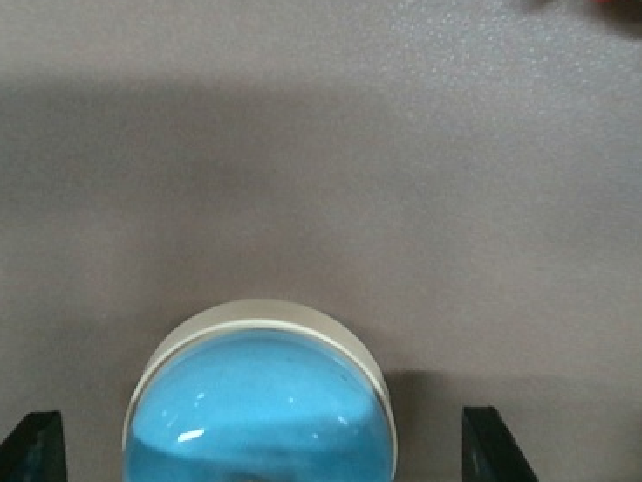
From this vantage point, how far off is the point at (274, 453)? ~13.5 cm
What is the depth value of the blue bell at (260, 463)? ~13.5 cm
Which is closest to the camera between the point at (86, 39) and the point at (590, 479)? the point at (86, 39)
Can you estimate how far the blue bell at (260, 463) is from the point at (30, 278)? ~7.2 cm
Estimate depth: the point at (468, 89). ~15.4 cm
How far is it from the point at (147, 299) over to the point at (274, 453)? ~5.1 cm
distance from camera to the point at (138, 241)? ~16.1 cm
